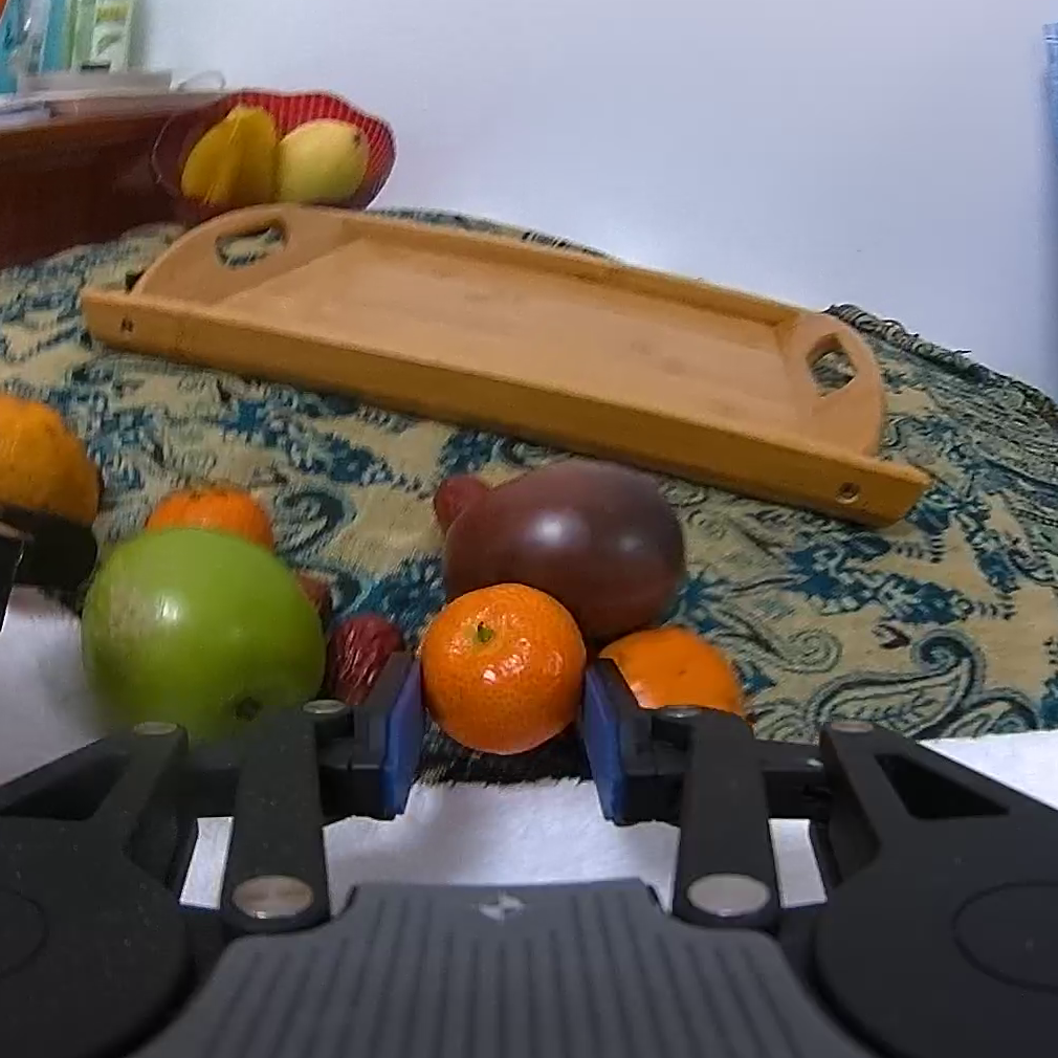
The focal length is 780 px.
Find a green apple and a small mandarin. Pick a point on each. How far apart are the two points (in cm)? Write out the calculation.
Green apple: pixel (200, 630), depth ≈ 15.4 cm
Small mandarin: pixel (504, 668), depth ≈ 13.5 cm
Difference in the image plane ≈ 6.4 cm
Depth difference = 15.4 − 13.5 = 1.9 cm
Straight-line distance = √(difference in the image plane² + depth difference²) = √(6.4² + 1.9²) = 6.7 cm
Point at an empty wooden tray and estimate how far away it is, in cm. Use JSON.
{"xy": [514, 383], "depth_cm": 29.8}
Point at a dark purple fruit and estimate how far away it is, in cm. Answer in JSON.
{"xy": [567, 551], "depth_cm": 18.6}
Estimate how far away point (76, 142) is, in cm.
54.5
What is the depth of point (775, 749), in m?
0.091
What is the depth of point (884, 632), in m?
0.239
